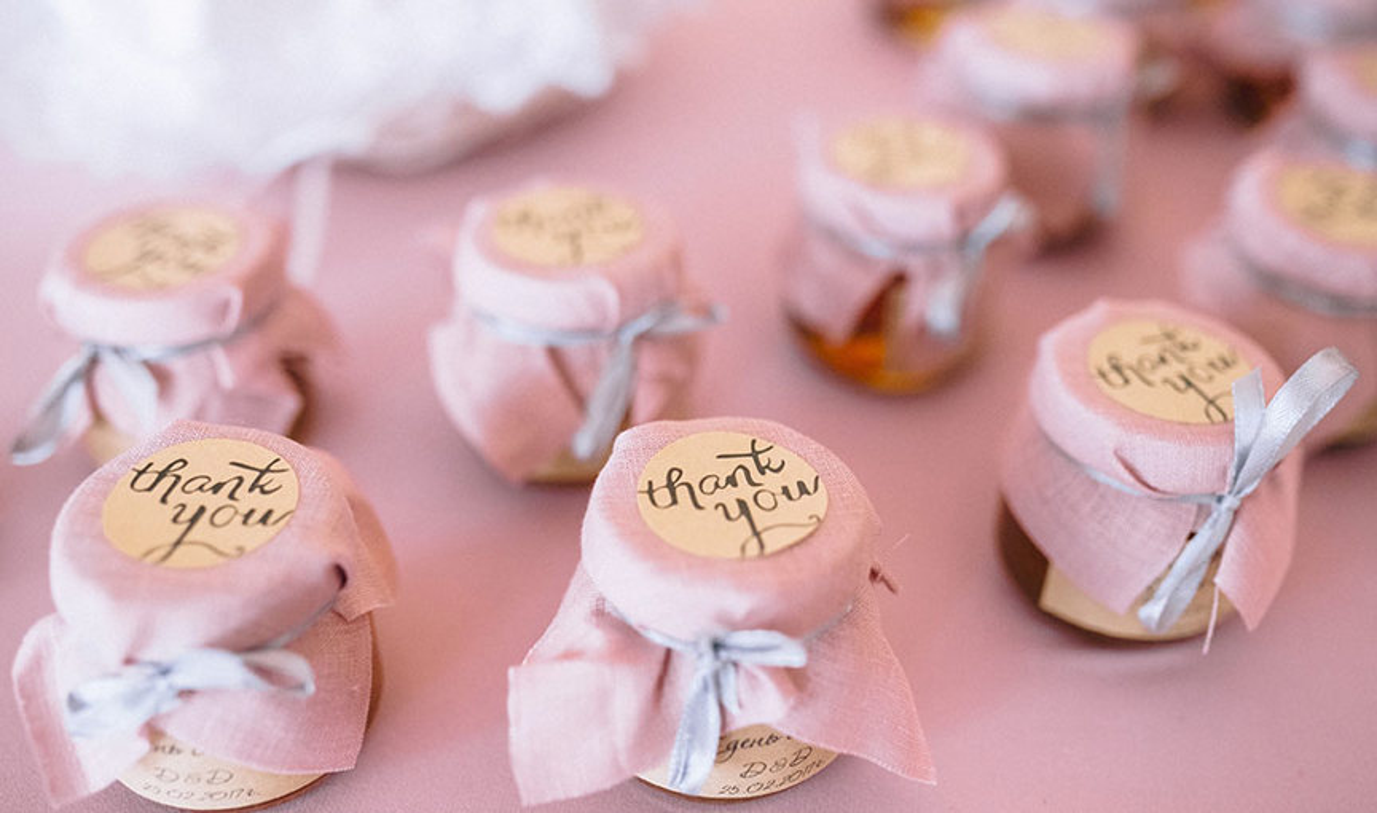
Say the depth of the glass jar seen at (896, 246). A rough figure will do. Reply in plain English.
Answer: Its depth is about 32cm.
What is the distance between the camera and the miniature jam jar seen at (1156, 472)? A rough figure will do. Reply in plain English.
Answer: Somewhere near 26cm.
I want to know how far the wedding favour jar seen at (714, 625) is from the glass jar seen at (896, 246). A rough figure will do. Reply in plain English.
Answer: It comes to 12cm.
Which has more distance from the camera: the gray satin ribbon seen at (1243, 469) or the spot at pixel (719, 118)? Reply in plain English.
Answer: That would be the spot at pixel (719, 118).
Check whether the wedding favour jar seen at (714, 625) lies at a greater depth than the spot at pixel (21, 21). (Y/N)
Answer: N
